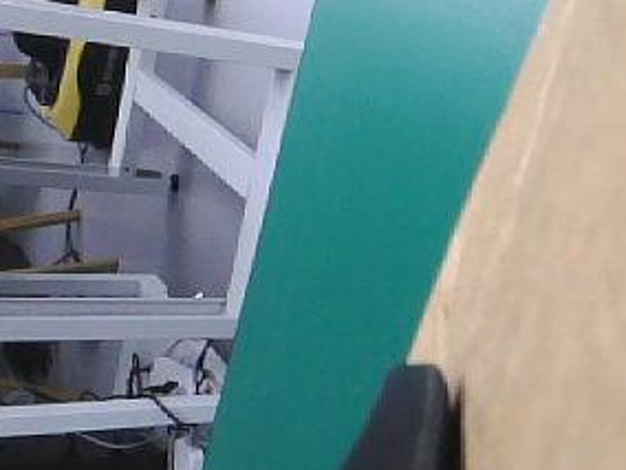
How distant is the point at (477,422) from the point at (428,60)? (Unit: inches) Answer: 14.0 inches.
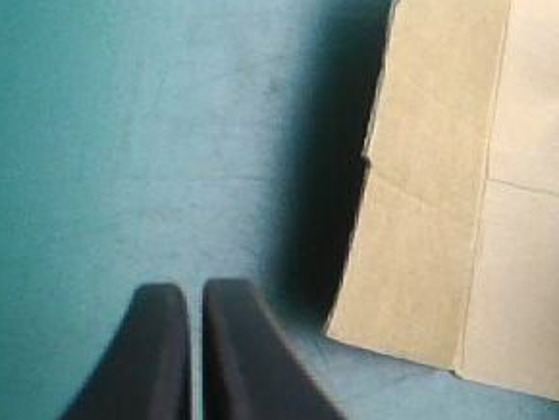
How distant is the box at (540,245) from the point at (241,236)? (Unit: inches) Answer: 4.5 inches.
